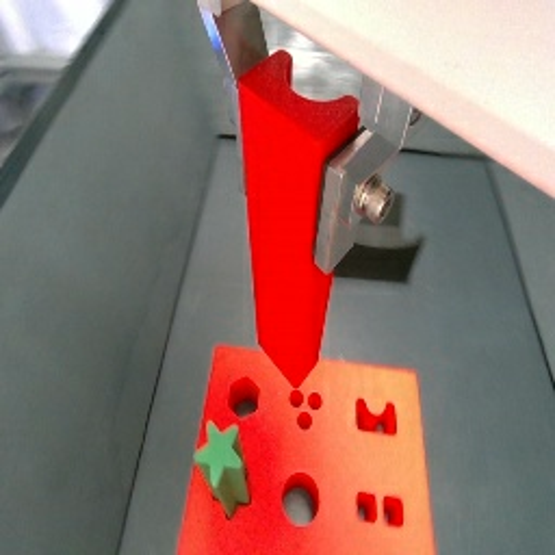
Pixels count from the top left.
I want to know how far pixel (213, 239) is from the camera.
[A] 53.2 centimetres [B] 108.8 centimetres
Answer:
[A]
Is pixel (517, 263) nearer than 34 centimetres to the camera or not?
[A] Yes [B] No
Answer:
[B]
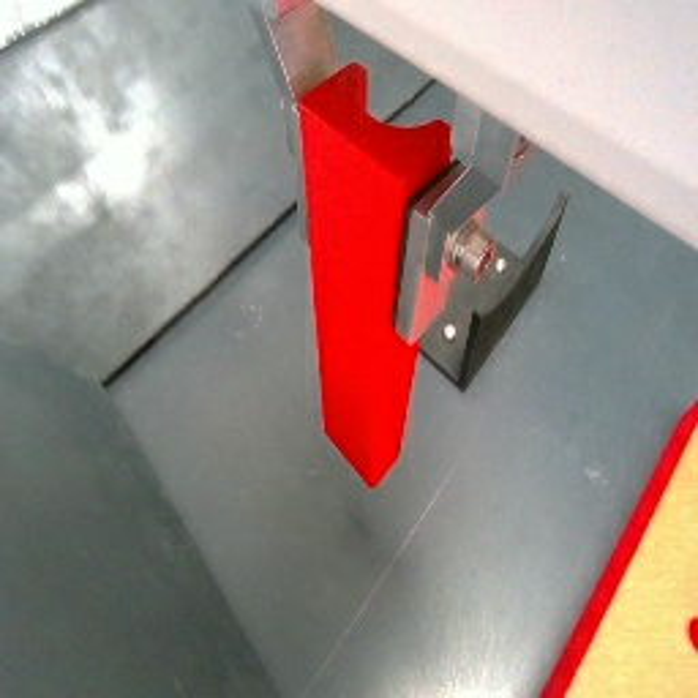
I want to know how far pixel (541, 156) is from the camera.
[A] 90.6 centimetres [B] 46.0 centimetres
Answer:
[B]
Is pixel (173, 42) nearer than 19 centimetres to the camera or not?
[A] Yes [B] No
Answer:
[B]
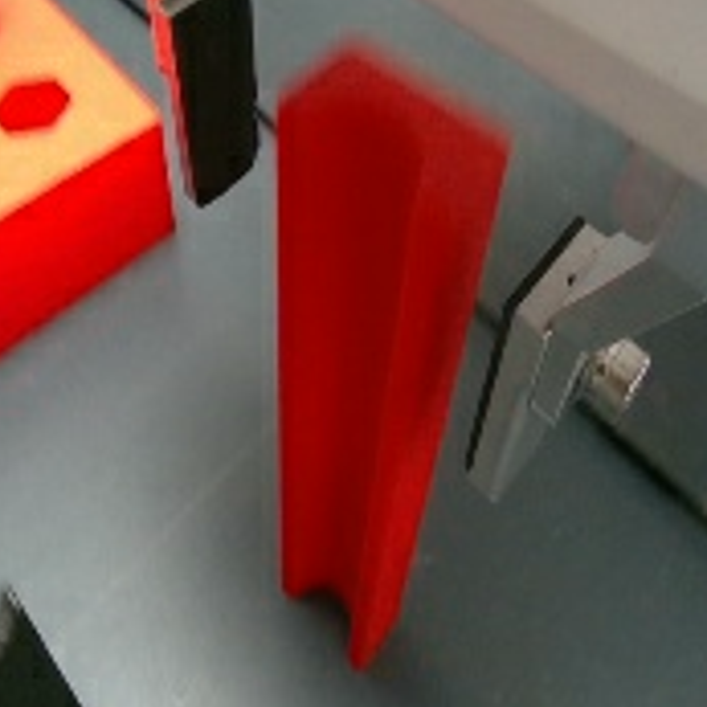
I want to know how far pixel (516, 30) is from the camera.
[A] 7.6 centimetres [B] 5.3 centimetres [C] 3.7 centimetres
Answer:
[A]
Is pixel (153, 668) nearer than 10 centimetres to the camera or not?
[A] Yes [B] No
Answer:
[B]
